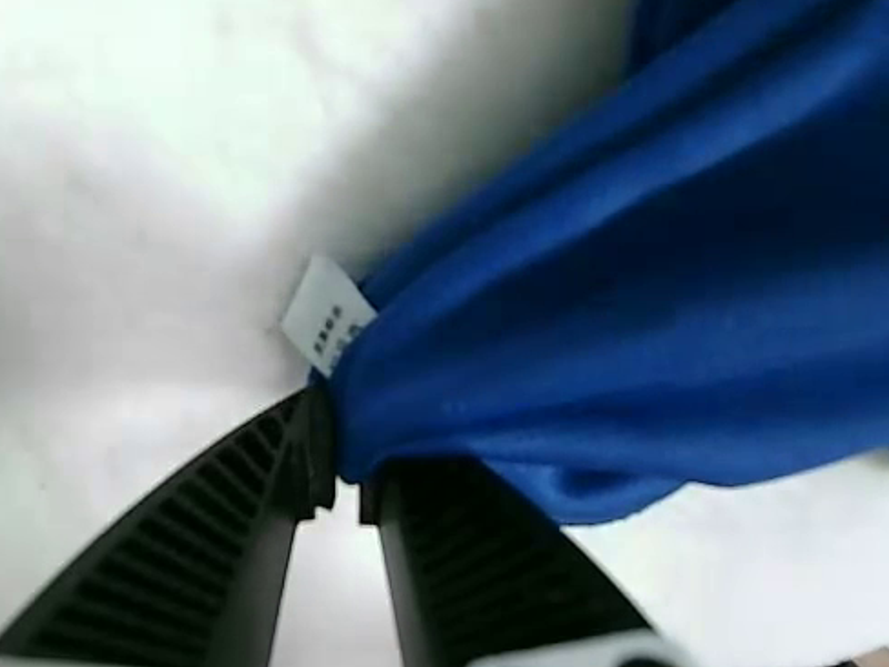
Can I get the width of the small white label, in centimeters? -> Around 1.1cm across.
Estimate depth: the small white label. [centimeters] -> I'd say 11.8cm.
